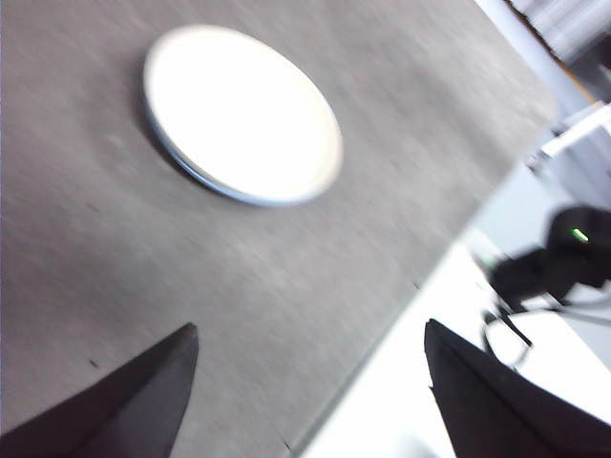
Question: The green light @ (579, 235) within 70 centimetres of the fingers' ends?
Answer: yes

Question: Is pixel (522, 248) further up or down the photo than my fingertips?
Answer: up

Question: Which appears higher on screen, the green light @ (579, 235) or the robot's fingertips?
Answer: the green light @ (579, 235)

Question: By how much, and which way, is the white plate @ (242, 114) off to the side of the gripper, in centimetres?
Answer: left: 7.5 centimetres

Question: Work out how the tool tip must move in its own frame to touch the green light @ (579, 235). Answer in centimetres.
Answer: right: 25.6 centimetres, down: 8.1 centimetres, forward: 28.7 centimetres

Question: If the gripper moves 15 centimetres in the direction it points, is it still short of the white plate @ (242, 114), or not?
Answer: yes

